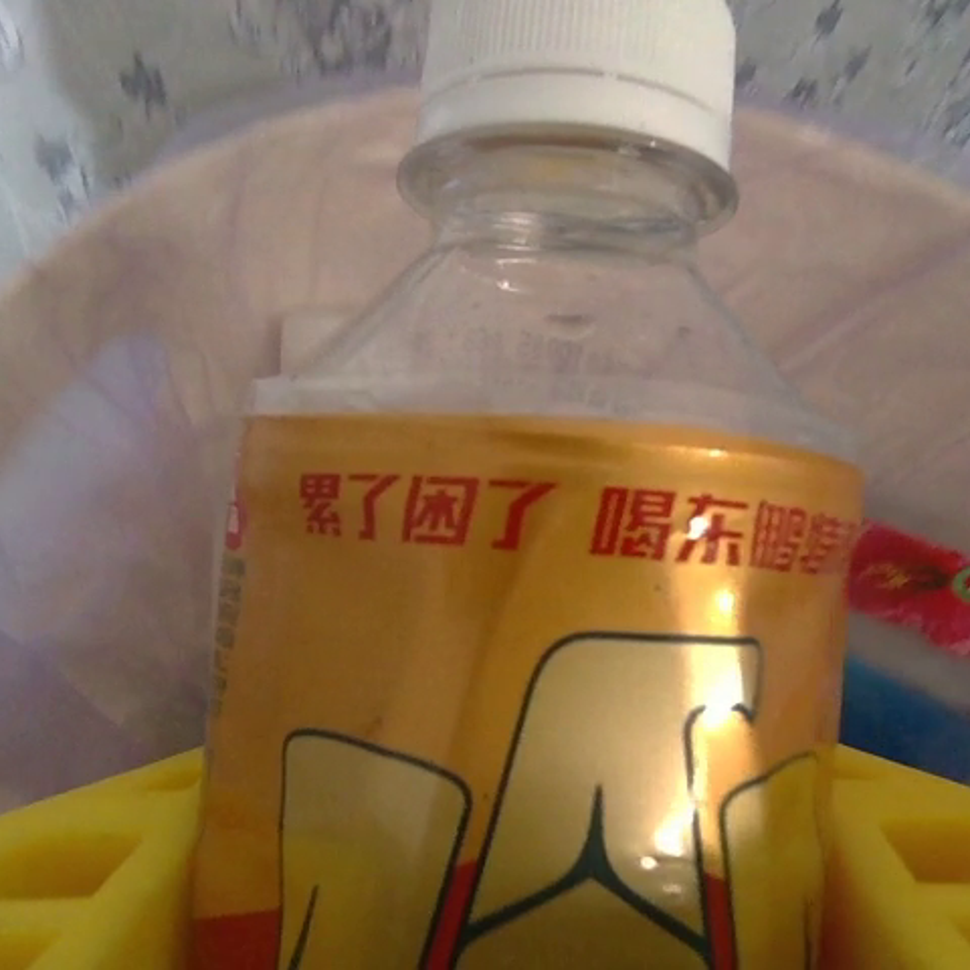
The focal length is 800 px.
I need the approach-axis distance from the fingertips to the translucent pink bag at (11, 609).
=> 2.4 in.
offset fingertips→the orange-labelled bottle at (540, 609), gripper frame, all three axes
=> 0.1 in to the right, 1.5 in up, 0.8 in back.
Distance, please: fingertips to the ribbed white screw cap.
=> 3.0 in.
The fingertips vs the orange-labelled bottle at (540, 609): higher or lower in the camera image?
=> Lower.
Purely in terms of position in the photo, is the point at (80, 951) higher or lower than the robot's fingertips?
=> Lower.
